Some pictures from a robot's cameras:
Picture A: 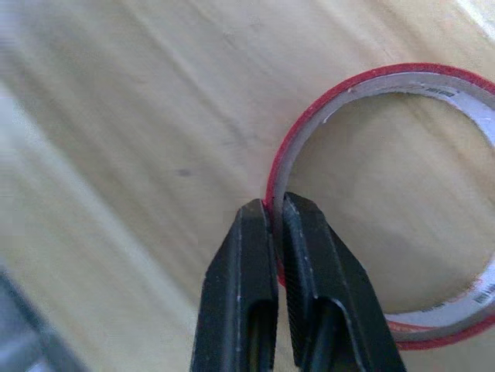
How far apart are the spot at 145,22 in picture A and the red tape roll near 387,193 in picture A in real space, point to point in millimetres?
107
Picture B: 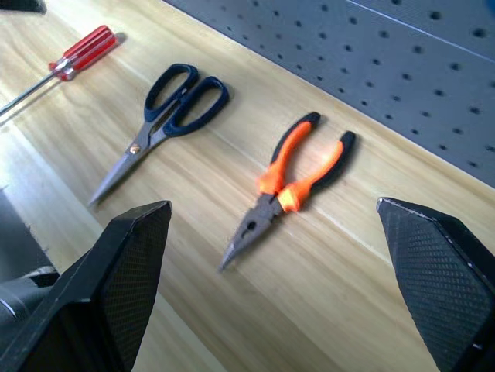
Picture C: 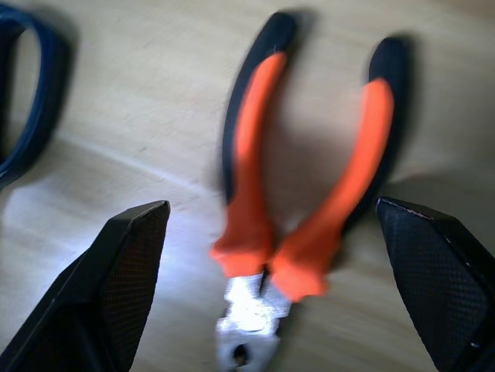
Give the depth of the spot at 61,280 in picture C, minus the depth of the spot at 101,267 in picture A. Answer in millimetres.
-48
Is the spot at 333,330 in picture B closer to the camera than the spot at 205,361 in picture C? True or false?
false
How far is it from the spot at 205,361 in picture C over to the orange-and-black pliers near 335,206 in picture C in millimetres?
82
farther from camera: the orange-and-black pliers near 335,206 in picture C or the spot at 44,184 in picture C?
spot at 44,184 in picture C
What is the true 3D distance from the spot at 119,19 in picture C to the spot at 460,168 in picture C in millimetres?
141
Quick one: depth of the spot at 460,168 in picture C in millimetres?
102
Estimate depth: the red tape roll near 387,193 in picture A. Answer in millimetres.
104
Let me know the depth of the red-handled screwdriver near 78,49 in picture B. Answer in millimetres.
362
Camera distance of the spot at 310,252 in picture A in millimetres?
67
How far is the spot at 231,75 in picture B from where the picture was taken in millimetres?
314
